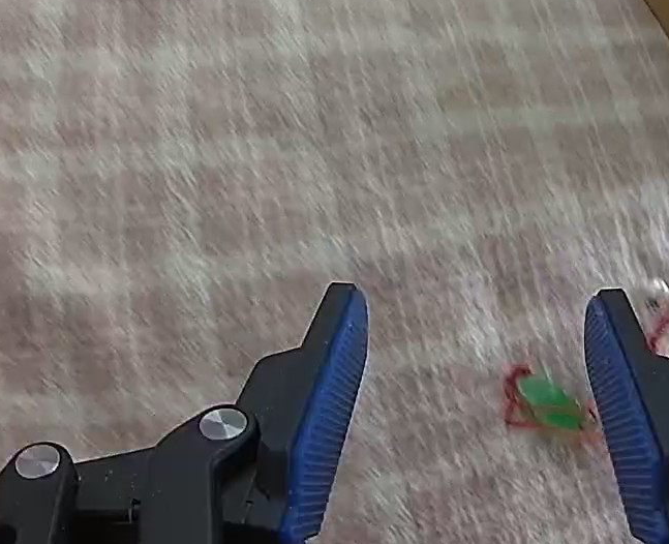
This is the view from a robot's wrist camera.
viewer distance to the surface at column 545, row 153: 24 cm
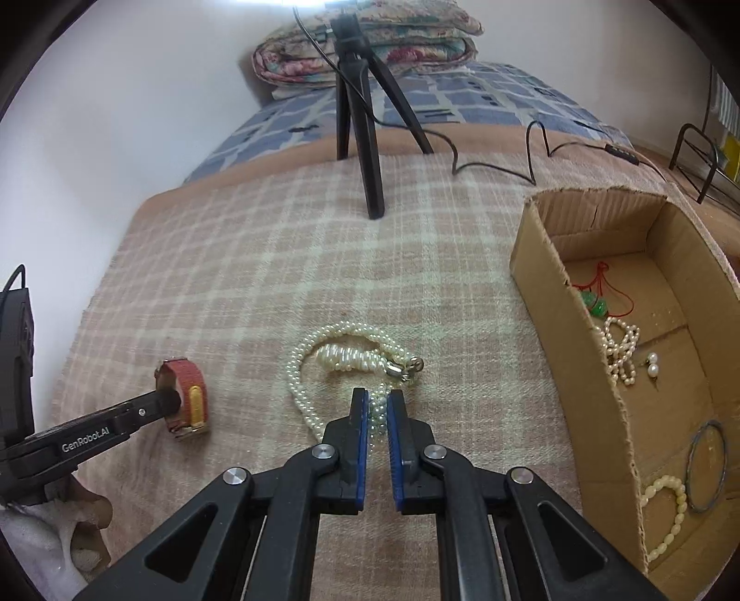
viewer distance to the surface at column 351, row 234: 24 cm
